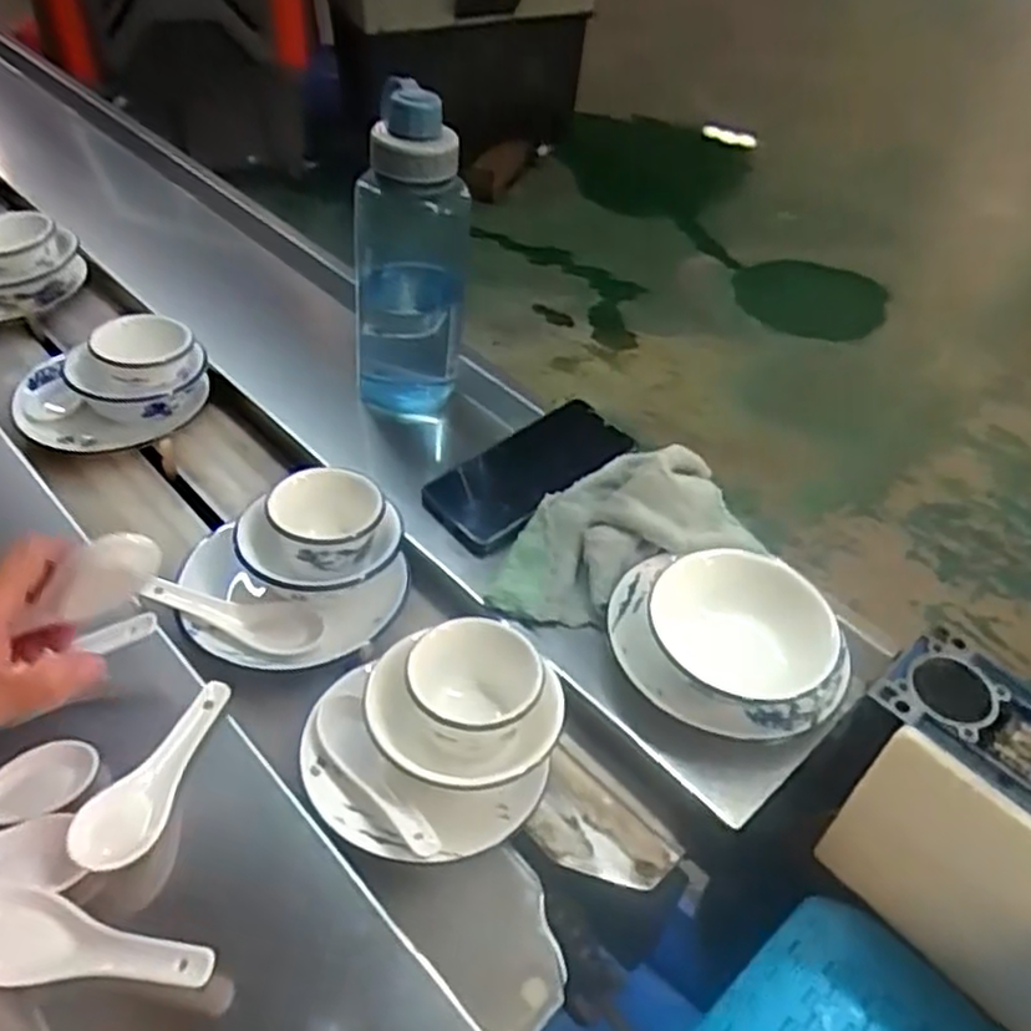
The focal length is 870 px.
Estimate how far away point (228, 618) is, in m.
0.566
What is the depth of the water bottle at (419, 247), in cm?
68.5
